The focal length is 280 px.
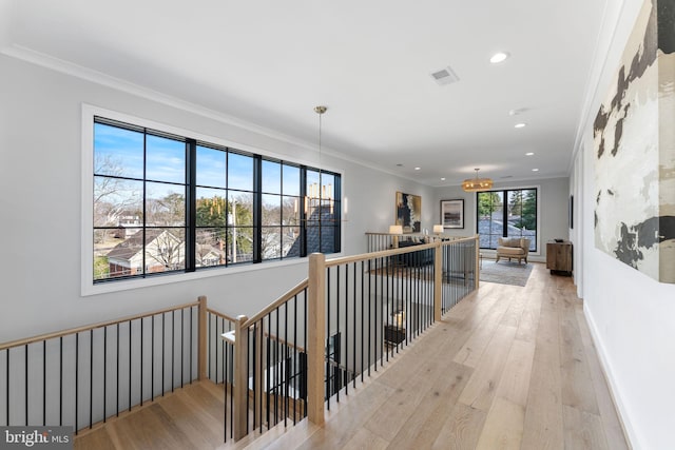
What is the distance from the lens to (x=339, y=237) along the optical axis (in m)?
6.00

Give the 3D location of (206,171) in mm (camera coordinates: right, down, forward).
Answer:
(-1772, -726, 3799)

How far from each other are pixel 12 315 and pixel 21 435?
96 cm

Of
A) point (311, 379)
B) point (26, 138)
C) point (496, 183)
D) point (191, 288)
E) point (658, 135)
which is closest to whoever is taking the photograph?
point (658, 135)

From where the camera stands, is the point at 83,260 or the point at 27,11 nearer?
the point at 27,11

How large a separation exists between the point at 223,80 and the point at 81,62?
1208 millimetres

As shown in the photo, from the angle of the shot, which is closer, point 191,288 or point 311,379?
point 311,379

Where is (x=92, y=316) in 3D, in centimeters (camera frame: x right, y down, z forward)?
(-241, 90, 277)

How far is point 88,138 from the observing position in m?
2.73

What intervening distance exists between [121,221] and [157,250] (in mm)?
480

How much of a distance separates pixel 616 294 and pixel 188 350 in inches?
165

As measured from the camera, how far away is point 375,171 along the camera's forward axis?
7.20 meters

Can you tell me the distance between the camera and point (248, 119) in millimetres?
4004

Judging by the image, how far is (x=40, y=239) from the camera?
8.13 ft

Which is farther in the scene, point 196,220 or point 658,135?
point 196,220

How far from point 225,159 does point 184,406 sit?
304 centimetres

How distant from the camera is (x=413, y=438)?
1.64 meters

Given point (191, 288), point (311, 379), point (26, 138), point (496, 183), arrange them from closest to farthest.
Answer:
point (311, 379) → point (26, 138) → point (191, 288) → point (496, 183)

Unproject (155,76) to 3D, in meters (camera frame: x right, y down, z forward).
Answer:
(-1.83, -1.50, 2.83)

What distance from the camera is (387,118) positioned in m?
3.98

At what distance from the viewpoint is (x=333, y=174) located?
236 inches

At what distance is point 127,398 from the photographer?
2.95 m

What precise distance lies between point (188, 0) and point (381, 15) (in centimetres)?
130
